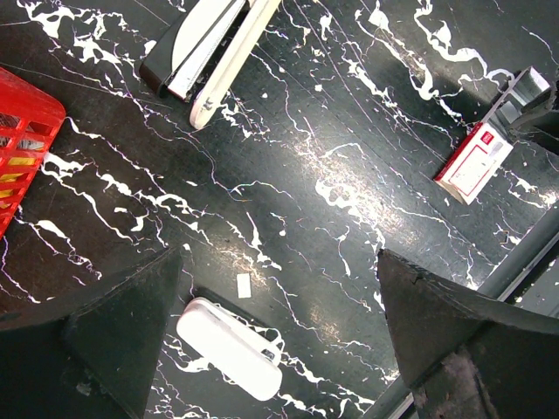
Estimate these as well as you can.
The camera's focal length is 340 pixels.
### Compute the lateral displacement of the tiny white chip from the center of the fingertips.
1.4 inches to the left.

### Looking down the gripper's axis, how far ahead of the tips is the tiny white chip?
~3.1 inches.

